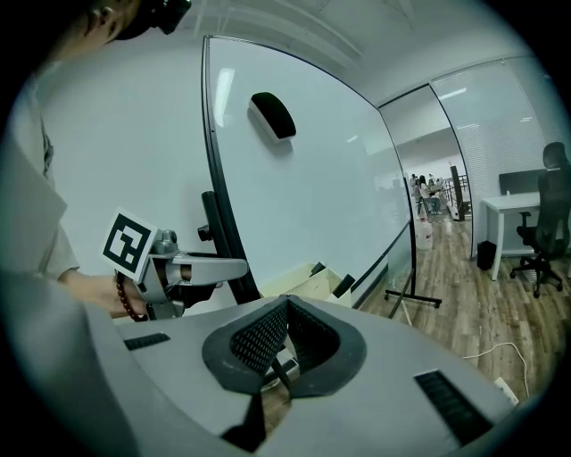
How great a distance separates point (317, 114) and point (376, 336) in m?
0.51

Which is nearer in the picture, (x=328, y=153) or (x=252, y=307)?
(x=252, y=307)

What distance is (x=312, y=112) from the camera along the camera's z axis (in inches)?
13.19

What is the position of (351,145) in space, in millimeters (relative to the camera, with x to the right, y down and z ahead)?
(245, -310, 435)

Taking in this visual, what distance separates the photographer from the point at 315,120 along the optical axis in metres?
0.34

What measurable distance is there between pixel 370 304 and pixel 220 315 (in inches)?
67.15

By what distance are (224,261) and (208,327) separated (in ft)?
0.36

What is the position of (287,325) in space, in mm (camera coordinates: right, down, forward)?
(1, 80, 95)

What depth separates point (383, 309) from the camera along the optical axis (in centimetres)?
109.4

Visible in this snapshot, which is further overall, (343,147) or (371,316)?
(343,147)

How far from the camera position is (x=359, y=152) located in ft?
1.50

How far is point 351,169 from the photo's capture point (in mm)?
422

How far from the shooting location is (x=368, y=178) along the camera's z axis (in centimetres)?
48.0

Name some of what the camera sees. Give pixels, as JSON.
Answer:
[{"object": "whiteboard", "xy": [313, 178]}]

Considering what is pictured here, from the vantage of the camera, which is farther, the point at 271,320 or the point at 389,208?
the point at 389,208

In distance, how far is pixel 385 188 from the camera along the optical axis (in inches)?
22.58

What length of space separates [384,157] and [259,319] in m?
0.89

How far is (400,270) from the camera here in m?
1.48
